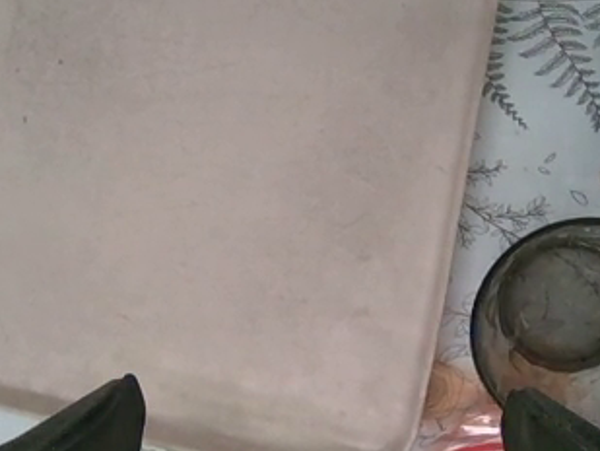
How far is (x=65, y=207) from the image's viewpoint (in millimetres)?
360

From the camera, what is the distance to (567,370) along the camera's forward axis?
30.6 centimetres

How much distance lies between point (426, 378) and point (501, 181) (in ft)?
0.29

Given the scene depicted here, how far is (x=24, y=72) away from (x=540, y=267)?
24.6cm

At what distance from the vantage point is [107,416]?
126 mm

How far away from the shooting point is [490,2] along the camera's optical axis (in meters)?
0.31

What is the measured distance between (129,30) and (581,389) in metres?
0.25

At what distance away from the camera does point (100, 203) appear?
0.36 m

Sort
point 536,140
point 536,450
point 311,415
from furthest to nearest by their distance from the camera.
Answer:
1. point 311,415
2. point 536,140
3. point 536,450

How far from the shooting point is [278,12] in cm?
33.2

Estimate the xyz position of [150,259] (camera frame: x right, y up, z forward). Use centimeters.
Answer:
(-6.8, -1.6, 35.1)

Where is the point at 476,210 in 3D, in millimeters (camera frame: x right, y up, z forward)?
(74, 6, 318)

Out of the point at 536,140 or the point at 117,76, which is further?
the point at 117,76

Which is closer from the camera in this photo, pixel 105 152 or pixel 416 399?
pixel 416 399

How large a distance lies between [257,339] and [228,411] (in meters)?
0.04

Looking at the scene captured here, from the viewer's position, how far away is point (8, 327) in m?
0.37

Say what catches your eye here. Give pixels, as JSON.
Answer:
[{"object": "smoky glass", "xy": [591, 327]}]

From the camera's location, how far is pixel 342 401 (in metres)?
0.33
